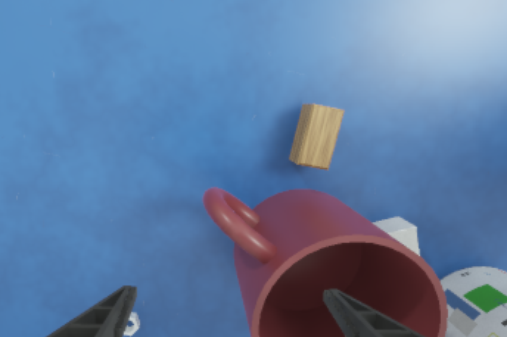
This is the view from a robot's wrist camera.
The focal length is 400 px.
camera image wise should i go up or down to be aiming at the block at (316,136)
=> Direction: up.
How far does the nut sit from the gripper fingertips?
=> The gap is 0.136m.
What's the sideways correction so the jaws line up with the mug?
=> Maybe 0.050m right.
